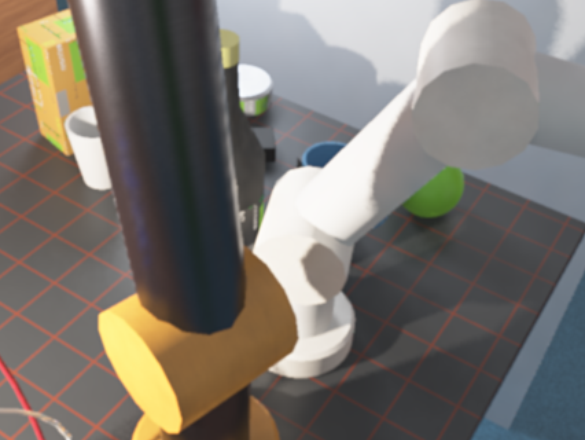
Looking at this photo, what's the depth of point x=210, y=200? Round it.
=> ~43 centimeters.
Could you estimate how far point x=280, y=301 is from the camera? Round it.
=> ~52 centimeters.
Can you tell me whether point x=545, y=326 or point x=386, y=274 is closer to the camera?
=> Point x=386, y=274.
